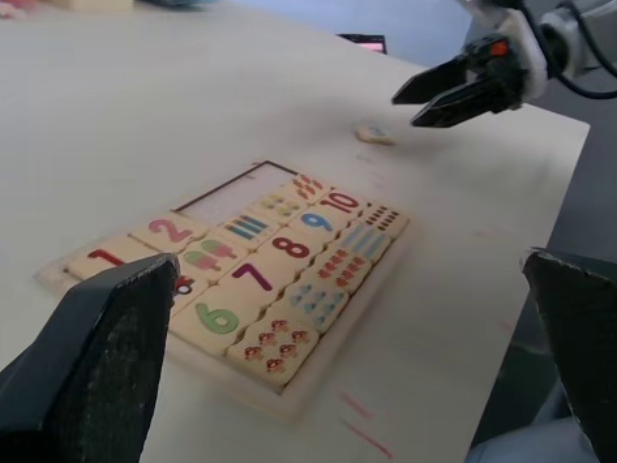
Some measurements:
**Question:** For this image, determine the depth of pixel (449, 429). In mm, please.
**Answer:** Roughly 209 mm.

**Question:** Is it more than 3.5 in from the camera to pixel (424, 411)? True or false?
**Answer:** true

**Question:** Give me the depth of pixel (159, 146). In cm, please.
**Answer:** I'd estimate 36.8 cm.

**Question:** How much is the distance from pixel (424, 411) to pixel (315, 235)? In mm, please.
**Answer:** Around 121 mm, point to point.

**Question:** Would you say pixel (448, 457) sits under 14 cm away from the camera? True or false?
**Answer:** false

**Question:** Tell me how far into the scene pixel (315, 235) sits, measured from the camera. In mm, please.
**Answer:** I'd estimate 301 mm.

